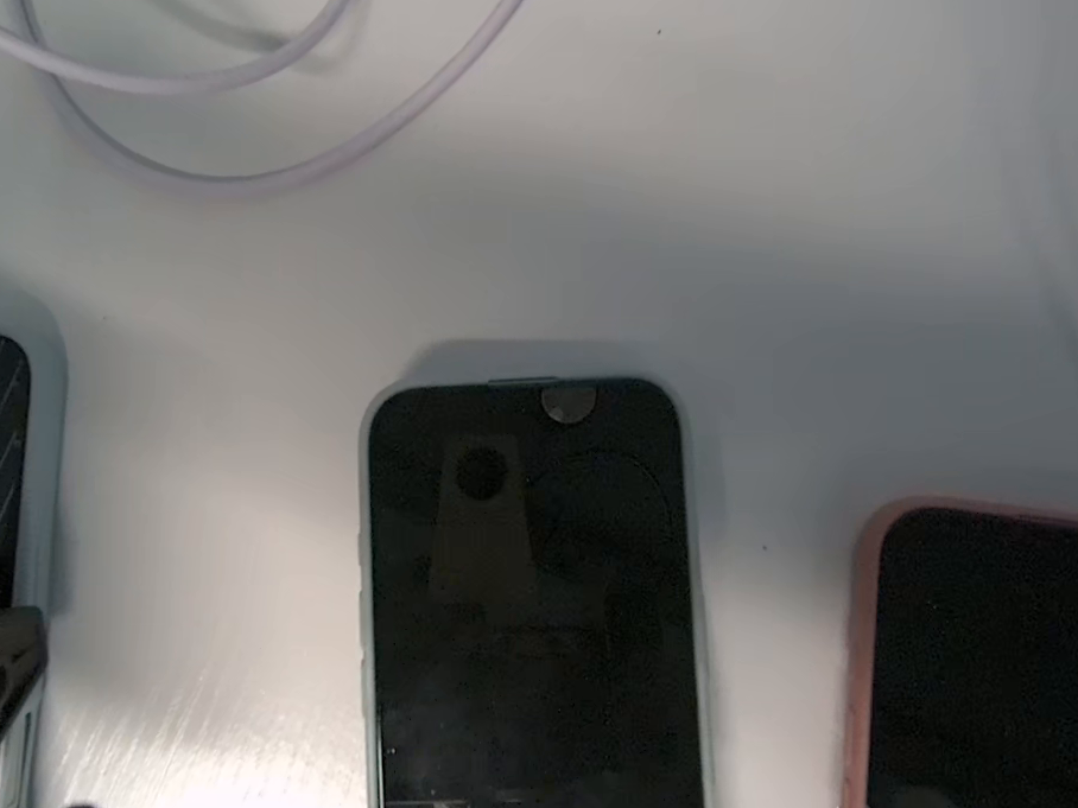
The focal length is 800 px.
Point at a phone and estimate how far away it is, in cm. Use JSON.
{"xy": [536, 641], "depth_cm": 18.0}
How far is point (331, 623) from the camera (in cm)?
19.4
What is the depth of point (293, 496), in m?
0.198
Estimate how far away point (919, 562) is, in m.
0.174
